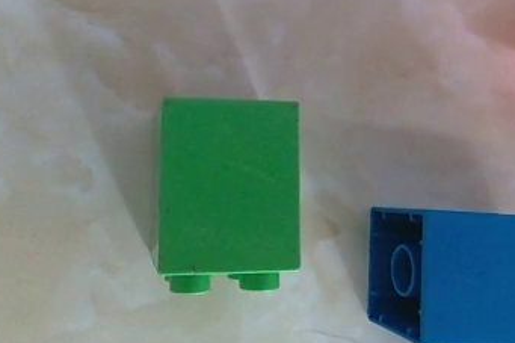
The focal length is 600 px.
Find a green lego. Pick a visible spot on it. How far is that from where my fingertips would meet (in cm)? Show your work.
Where the fingertips would meet: at (263, 305), depth: about 9.4 cm
Green lego: at (228, 186), depth: about 13.1 cm
Ahead = object depth - fingertip depth = 13.1 - 9.4 = 3.7 cm
Right of the fingertips: about -0.7 cm
Down from the fingertips: about -1.3 cm
Total distance = sqrt(ahead^2 + right^2 + down^2) = sqrt(3.7^2 + (-0.7)^2 + (-1.3)^2) = 4.0 cm
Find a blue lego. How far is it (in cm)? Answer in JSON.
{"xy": [465, 278], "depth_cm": 14.0}
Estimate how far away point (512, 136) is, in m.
0.185
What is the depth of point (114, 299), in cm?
15.2
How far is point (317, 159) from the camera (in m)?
0.170
